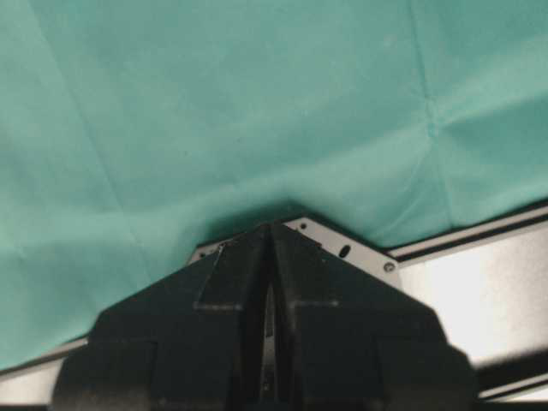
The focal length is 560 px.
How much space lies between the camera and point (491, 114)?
400 millimetres

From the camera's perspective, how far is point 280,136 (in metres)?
0.39

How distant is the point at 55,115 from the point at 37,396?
25.8 centimetres

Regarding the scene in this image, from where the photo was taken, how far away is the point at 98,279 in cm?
42.7

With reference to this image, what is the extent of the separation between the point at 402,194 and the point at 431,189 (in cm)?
2.3

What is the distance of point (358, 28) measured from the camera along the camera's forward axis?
0.36 meters

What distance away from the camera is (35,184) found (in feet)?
1.29

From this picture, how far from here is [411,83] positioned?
381 millimetres

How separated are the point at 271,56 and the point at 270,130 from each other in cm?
5.0

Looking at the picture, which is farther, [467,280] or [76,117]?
[467,280]

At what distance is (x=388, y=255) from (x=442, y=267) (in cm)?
5.9

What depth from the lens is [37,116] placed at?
0.37 m

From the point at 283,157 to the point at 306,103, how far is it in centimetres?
4.1

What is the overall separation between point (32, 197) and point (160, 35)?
0.486 feet

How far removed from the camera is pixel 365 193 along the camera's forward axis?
412mm

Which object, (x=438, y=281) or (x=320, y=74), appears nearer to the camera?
(x=320, y=74)

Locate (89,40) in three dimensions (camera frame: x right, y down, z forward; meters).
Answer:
(-0.116, -0.111, 0.356)

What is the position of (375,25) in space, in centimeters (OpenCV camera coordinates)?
(6.9, -12.3, 36.4)

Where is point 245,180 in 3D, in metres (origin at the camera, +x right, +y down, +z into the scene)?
(-0.018, -0.024, 0.397)

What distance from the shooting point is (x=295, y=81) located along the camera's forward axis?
1.220 feet
